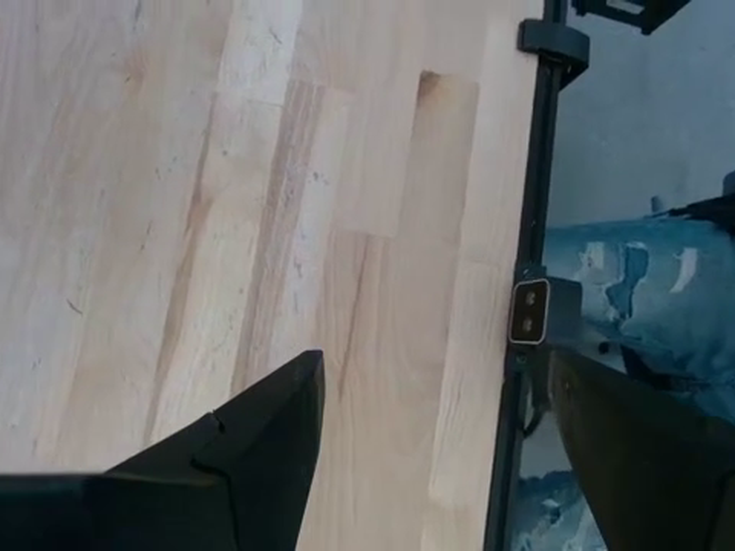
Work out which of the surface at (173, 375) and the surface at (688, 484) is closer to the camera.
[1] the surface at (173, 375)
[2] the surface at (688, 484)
2
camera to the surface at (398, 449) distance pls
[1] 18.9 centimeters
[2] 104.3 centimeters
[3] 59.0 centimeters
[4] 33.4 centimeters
4
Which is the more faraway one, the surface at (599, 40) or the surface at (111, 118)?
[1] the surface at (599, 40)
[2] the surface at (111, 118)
1
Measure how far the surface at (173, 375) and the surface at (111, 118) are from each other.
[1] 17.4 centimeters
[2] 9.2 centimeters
1
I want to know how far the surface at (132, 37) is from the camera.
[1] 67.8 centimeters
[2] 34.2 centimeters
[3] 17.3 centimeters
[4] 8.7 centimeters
2
